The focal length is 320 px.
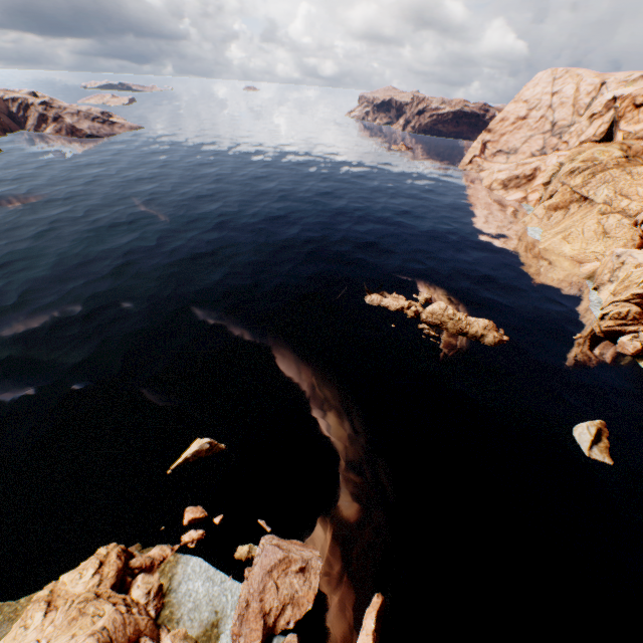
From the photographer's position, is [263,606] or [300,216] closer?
[263,606]

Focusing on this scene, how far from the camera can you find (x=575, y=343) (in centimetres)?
3922

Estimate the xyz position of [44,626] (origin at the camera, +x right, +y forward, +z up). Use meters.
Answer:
(-13.50, 15.68, -14.87)

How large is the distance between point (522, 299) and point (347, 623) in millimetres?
44057

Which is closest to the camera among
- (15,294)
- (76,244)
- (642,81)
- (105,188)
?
(15,294)

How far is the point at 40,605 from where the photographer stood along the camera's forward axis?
54.1 ft

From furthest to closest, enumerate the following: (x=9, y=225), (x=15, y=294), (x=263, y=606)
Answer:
(x=9, y=225), (x=15, y=294), (x=263, y=606)

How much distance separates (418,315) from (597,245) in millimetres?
40179

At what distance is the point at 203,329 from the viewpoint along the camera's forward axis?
37219mm

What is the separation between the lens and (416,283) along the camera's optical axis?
47.8 m

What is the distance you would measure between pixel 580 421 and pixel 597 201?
51.3 metres

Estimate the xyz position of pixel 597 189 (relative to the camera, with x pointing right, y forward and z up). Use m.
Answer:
(51.90, 60.50, 24.86)

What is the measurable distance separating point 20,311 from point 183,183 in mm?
51730

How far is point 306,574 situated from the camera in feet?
61.3

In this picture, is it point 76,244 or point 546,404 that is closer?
point 546,404

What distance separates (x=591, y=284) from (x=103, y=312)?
69.8 metres

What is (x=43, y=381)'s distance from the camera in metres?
30.1

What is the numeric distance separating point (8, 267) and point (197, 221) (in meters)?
28.2

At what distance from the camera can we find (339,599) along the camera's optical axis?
19.1 m

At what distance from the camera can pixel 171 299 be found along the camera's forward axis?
41188 millimetres

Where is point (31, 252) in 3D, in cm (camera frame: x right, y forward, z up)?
(-4353, 4828, 1034)

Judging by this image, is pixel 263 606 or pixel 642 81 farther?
pixel 642 81

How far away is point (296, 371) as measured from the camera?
1299 inches
